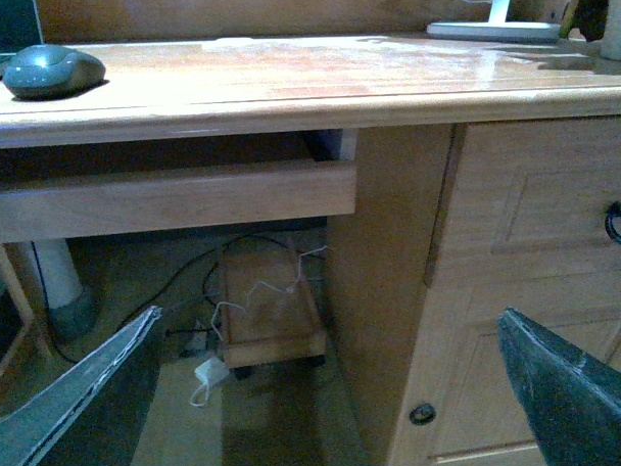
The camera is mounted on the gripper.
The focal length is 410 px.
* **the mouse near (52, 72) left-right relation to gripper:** left
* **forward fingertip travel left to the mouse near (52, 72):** 26.6 cm
